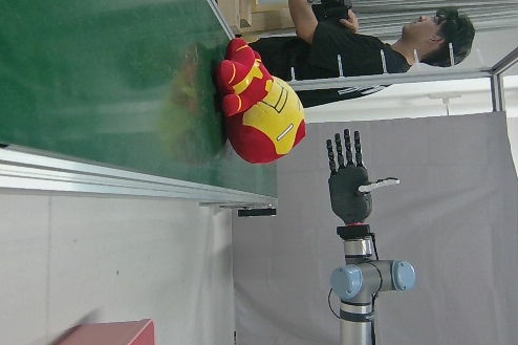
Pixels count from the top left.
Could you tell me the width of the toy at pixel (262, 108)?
11 cm.
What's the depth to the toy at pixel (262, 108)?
71 cm.
